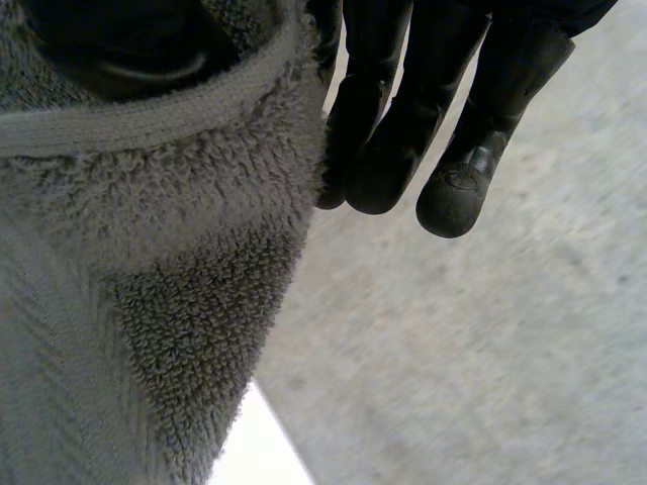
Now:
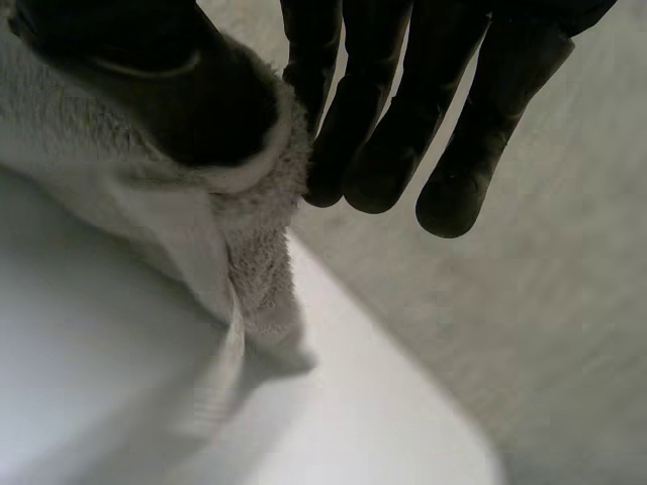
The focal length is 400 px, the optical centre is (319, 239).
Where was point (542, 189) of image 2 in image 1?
[492, 391]
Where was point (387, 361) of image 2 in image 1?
out of view
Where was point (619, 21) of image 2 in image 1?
[564, 258]
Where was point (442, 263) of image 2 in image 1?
[396, 441]
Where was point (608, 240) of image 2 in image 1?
[549, 455]
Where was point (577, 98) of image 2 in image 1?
[528, 315]
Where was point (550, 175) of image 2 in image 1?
[500, 380]
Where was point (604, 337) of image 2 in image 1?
out of view
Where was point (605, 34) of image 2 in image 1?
[553, 266]
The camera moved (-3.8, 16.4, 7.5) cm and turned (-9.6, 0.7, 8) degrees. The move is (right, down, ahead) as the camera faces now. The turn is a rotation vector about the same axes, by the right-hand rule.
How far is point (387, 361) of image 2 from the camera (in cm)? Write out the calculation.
Same point in image 1: out of view, so can't triangulate
Estimated depth ≈ 64.1 cm
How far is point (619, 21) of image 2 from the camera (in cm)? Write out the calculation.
Same point in image 1: (564, 258)
Lens distortion: small
Corrected for the turn = (564, 258) rotated by (9.6, -0.7, -8) degrees = (556, 157)
Disparity in y = 157 - 21 = 136 px
Pixels from centre = 157 - 239 = -82 px
Depth = (focal length × move down - pixels from centre × move ahead) / disparity = (400 × 16.4 - (-82) × 7.5) / 136 = (6560 - (-615)) / 136 = 7175 / 136 = 52.8 cm
